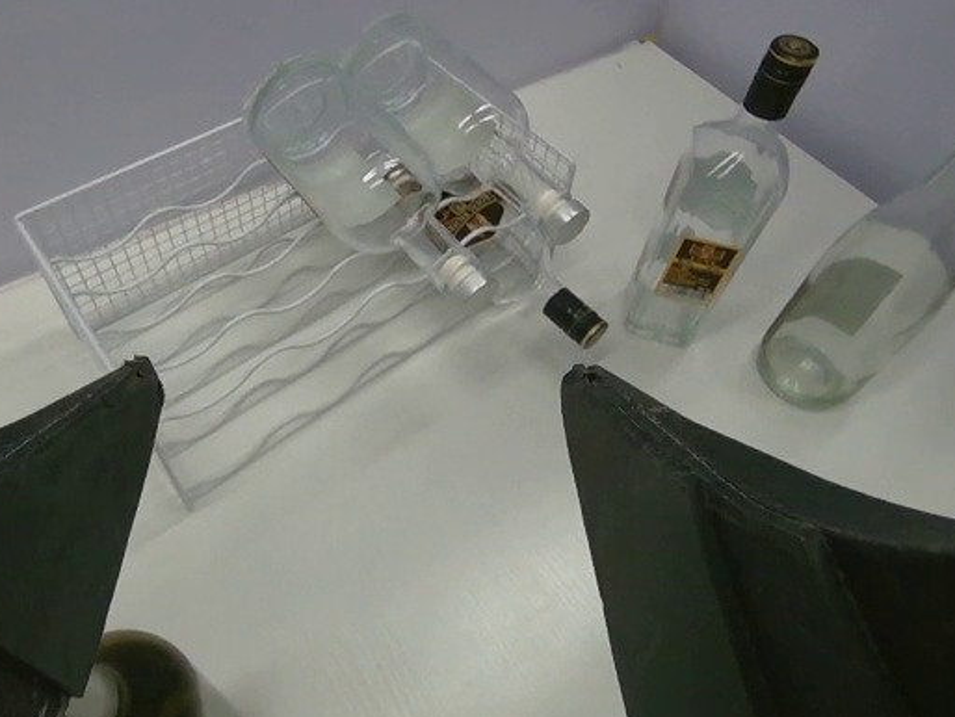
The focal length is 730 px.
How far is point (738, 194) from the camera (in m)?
0.50
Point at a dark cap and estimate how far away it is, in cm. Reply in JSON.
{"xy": [790, 58], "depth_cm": 43.8}
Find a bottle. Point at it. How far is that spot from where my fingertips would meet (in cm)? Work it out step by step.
Where the fingertips would meet: at (362, 383), depth ≈ 14.9 cm
Bottle: at (729, 184), depth ≈ 49.8 cm
Forward = object depth − fingertip depth = 49.8 − 14.9 = 34.9 cm
Right of the fingertips ≈ 23.7 cm
Down from the fingertips ≈ -9.2 cm
Total distance = √(forward² + right² + down²) = √(34.9² + 23.7² + (-9.2)²) = 43.2 cm
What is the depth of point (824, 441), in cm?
58.3
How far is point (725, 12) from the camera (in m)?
0.85
